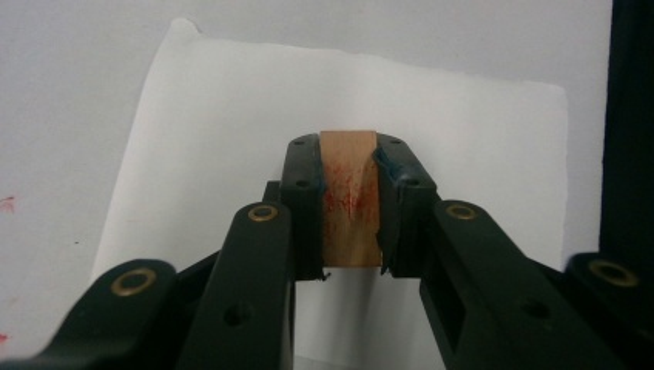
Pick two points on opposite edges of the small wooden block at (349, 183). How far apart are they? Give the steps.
Physical span ≈ 4.0 cm
Opposite edges: (348, 131), (351, 265)
Apparent span = √((351 - 348)² + (265 - 131)²) = 134 px
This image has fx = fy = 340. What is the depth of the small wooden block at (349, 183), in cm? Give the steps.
Depth = focal length × physical span / apparent span = 340 × 4.0 / 134 = 10.1 cm
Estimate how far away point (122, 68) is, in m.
0.12
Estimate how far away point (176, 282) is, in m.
0.06
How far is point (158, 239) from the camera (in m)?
0.11
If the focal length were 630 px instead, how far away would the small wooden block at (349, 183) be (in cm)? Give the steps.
Depth = focal length × physical span / apparent span = 630 × 4.0 / 134 = 18.8 cm
